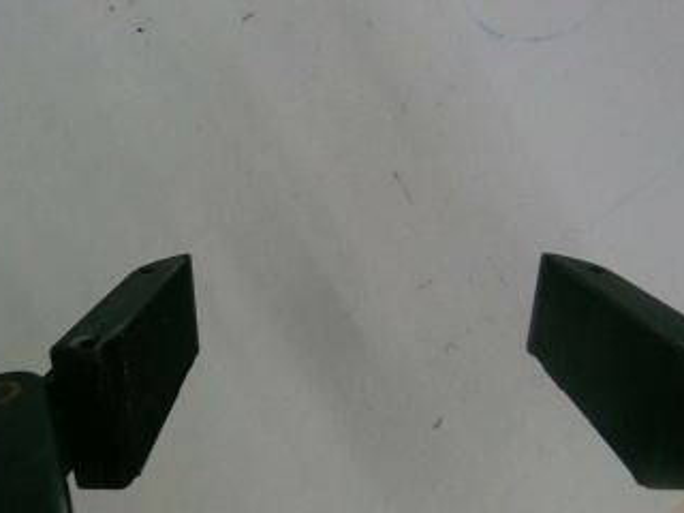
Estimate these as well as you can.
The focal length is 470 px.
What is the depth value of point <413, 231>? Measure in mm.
188 millimetres

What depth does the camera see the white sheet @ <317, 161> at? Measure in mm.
182 millimetres

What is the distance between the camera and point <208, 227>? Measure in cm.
17.6 centimetres

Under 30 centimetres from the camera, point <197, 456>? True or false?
true

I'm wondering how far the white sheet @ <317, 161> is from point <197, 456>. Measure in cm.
12.4 centimetres

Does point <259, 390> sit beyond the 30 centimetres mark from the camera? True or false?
false

